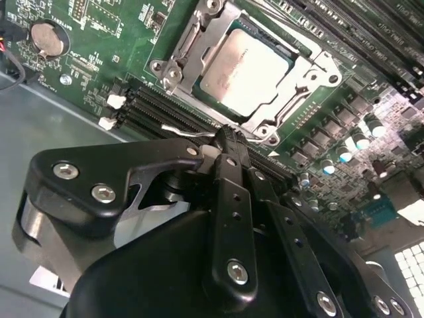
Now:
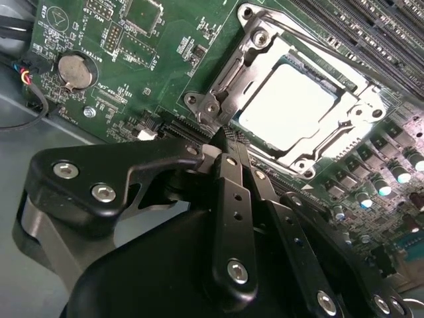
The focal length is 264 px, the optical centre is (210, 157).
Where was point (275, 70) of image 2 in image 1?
[229, 35]
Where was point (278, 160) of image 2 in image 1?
[242, 126]
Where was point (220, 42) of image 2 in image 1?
[178, 8]
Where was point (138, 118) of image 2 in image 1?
[111, 86]
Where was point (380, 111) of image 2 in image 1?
[336, 77]
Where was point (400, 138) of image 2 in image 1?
[355, 103]
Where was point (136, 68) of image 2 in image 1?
[103, 36]
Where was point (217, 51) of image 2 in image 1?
[176, 17]
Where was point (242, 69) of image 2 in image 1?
[198, 35]
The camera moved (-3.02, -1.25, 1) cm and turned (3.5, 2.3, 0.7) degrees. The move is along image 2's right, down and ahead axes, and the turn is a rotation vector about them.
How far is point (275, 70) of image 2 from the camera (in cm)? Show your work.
In image 1: (229, 35)
Lens distortion: small
Without the rotation = (229, 35) rotated by (-3.5, -2.3, -0.7) degrees = (217, 54)
Shift in x = 217 − 275 = -58 px
Pixels from centre = 217 − 210 = 7 px
Depth = (focal length × move right − pixels from centre × move ahead) / shift = (264 × (-3.02) − 7 × 1) / (-58) = (-797.28 − 7) / (-58) = -804.28 / (-58) = 13.9 cm
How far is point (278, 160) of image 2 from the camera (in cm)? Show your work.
In image 1: (242, 126)
Lens distortion: small
Without the rotation = (242, 126) rotated by (-3.5, -2.3, -0.7) degrees = (231, 142)
Shift in x = 231 − 278 = -47 px
Pixels from centre = 231 − 210 = 21 px
Depth = (focal length × move right − pixels from centre × move ahead) / shift = (264 × (-3.02) − 21 × 1) / (-47) = (-797.28 − 21) / (-47) = -818.28 / (-47) = 17.4 cm
